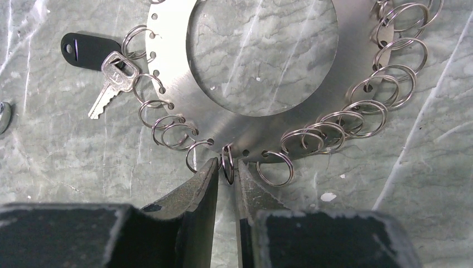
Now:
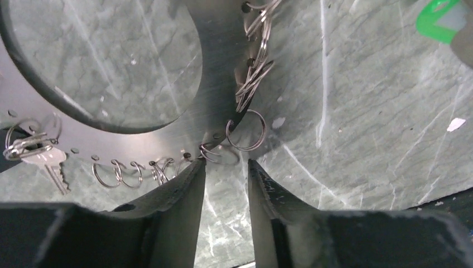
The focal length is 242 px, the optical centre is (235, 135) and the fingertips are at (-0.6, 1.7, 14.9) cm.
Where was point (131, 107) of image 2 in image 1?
[226, 108]
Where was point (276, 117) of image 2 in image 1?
[329, 191]
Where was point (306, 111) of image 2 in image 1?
[357, 202]
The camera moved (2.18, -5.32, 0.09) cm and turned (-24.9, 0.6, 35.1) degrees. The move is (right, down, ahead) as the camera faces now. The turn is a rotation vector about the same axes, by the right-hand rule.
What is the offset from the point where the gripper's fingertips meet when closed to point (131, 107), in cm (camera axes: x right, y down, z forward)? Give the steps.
Match in image 1: (226, 108)
Lens distortion: small
With the camera's turn undone = (226, 108) rotated by (24.9, -0.6, -35.1) degrees = (171, 9)
Disparity in y = 9 - 107 = -98 px
Pixels from centre = 9 - 135 = -126 px
Depth = (focal length · move down - pixels from centre · move ahead) / disparity = (242 · (-5.32) - (-126) · 0.09) / (-98) = (-1287.44 - (-11.34)) / (-98) = -1276.1 / (-98) = 13.0 cm
Right of the camera = (x - centre x) · depth / focal length = (131 - 235) · 13.0 / 242 = -5.6 cm
Down from the camera = (y - centre y) · depth / focal length = (107 - 135) · 13.0 / 242 = -1.5 cm
From the fingertips = (right, down, depth) - fingertips = (-5.6, -1.5, 13.0) - (-0.6, 1.7, 14.9) = (-5.0, -3.2, -1.9) cm
Between the fingers? no
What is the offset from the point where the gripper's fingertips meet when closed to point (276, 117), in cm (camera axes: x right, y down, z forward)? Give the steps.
Match in image 1: (329, 191)
Lens distortion: small
With the camera's turn undone = (329, 191) rotated by (24.9, -0.6, -35.1) degrees = (314, 24)
Disparity in y = 24 - 117 = -93 px
Pixels from centre = 24 - 135 = -111 px
Depth = (focal length · move down - pixels from centre · move ahead) / disparity = (242 · (-5.32) - (-111) · 0.09) / (-93) = (-1287.44 - (-9.99)) / (-93) = -1277.45 / (-93) = 13.7 cm
Right of the camera = (x - centre x) · depth / focal length = (276 - 235) · 13.7 / 242 = 2.3 cm
Down from the camera = (y - centre y) · depth / focal length = (117 - 135) · 13.7 / 242 = -1.0 cm
From the fingertips = (right, down, depth) - fingertips = (2.3, -1.0, 13.7) - (-0.6, 1.7, 14.9) = (2.9, -2.7, -1.2) cm
Between the fingers? no
